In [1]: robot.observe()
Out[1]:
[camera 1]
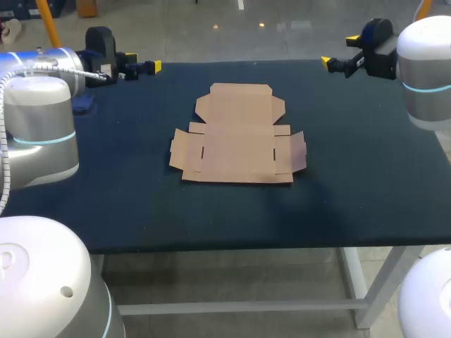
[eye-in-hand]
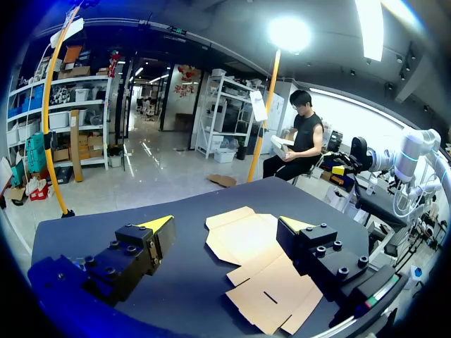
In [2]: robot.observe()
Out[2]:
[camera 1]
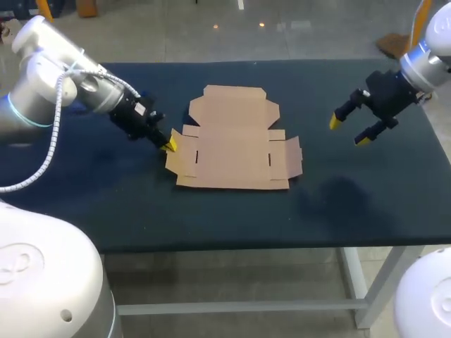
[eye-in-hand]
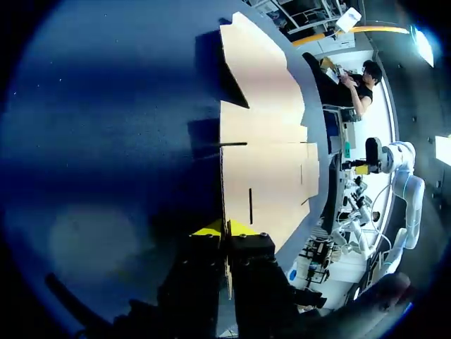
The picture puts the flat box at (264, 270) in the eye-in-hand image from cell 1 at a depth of twenty-eight centimetres.
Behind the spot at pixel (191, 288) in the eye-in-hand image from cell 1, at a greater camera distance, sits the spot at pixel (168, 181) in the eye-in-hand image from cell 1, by one hundred seventy-nine centimetres.
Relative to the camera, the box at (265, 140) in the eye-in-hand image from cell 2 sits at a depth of nineteen centimetres.
